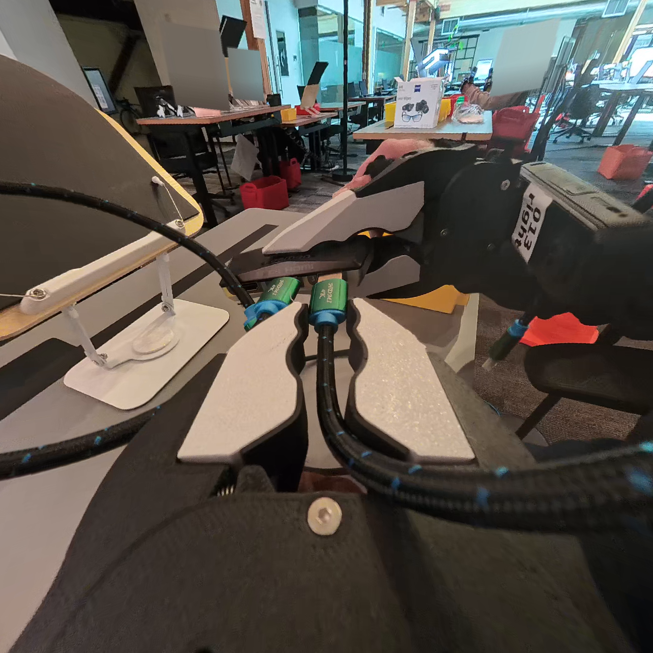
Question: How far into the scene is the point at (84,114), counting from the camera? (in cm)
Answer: 39.3 cm

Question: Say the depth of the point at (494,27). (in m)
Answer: 4.970 m

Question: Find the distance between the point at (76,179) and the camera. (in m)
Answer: 0.350 m

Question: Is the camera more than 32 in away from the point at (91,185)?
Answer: No

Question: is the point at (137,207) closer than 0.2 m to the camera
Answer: No

